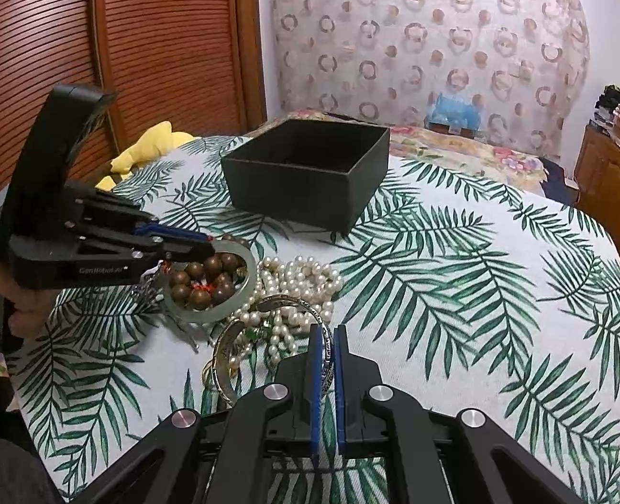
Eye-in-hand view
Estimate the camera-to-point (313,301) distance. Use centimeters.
18.7 centimetres

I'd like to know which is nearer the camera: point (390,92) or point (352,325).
point (352,325)

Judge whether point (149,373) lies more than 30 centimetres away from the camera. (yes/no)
no

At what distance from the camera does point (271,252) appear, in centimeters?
23.9 centimetres

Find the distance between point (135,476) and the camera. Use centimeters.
4.6 centimetres

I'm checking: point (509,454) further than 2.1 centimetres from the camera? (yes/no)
yes

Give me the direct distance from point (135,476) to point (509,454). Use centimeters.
9.2 centimetres

